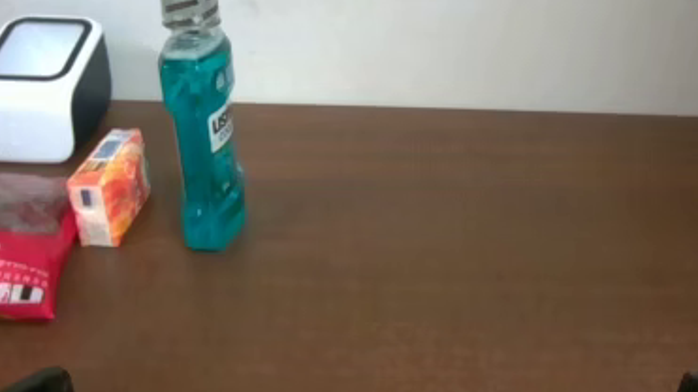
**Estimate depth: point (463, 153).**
Maybe 21 in.

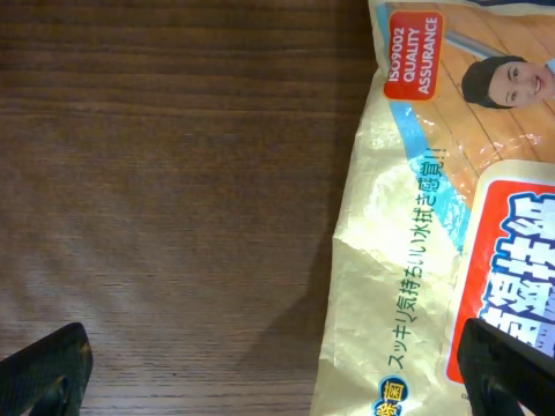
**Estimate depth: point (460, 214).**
Maybe 5 in.

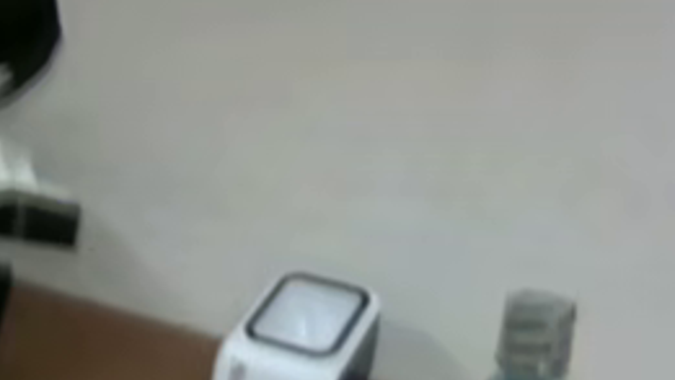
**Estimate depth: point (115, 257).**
Maybe 31 in.

